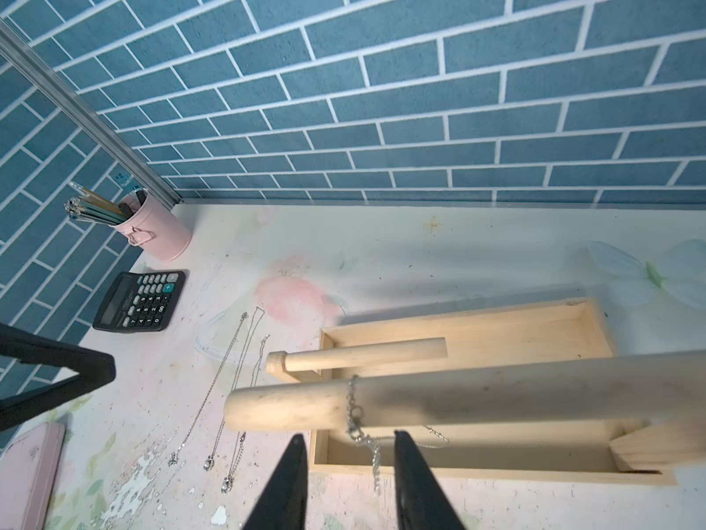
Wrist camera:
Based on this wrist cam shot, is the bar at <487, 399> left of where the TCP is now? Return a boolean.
false
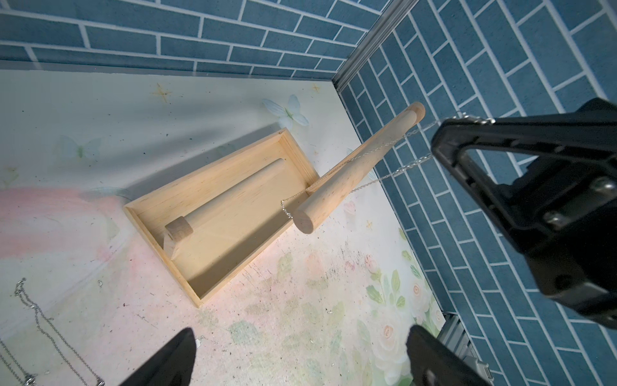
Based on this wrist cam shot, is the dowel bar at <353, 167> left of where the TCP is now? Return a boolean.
false
